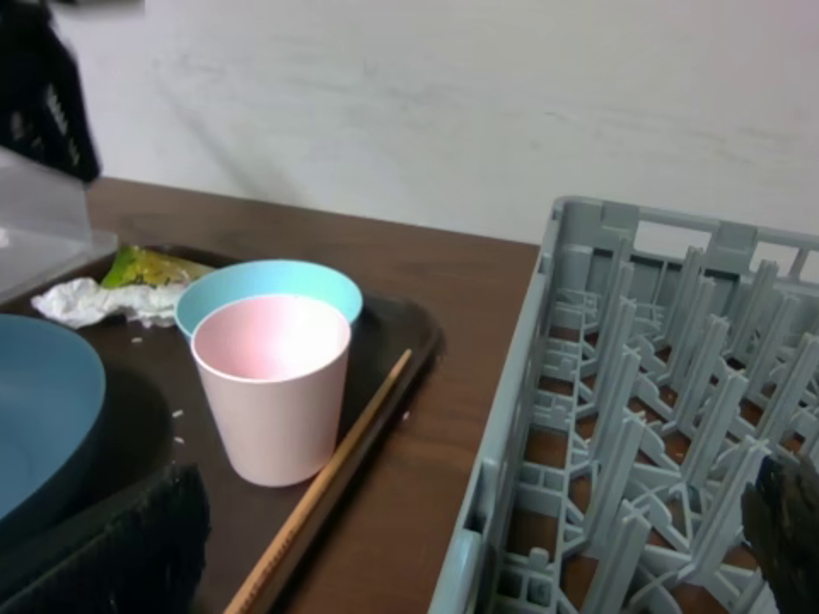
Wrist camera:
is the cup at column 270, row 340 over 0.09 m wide No.
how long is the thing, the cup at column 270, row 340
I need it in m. 0.099 m.
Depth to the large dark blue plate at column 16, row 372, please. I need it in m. 0.323 m.
